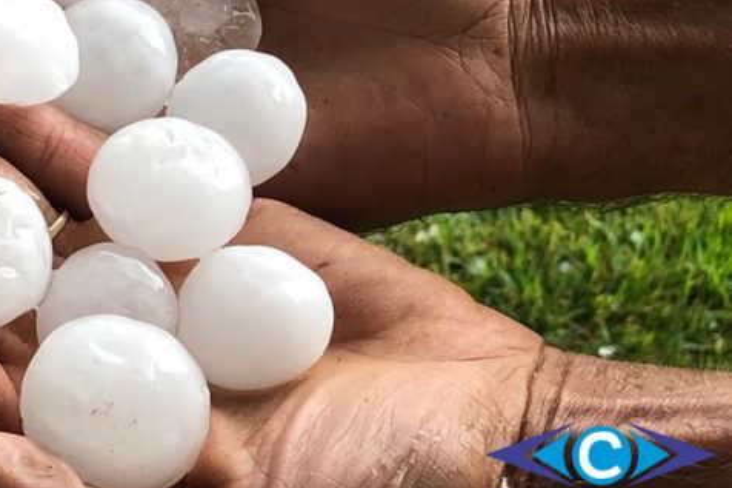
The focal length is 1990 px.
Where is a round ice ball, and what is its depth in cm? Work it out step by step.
Pixel: (117, 404)
Endpoints: (36, 354), (199, 451)
Size in the image = sqrt((199 - 36)^2 + (451 - 354)^2) = 190 px
True size ≈ 4.2 cm
Distance = focal length * true size / size in the image = 1990 * 4.2 / 190 = 44.0 cm
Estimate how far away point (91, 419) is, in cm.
43.9
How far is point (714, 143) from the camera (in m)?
0.579
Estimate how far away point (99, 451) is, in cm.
43.9
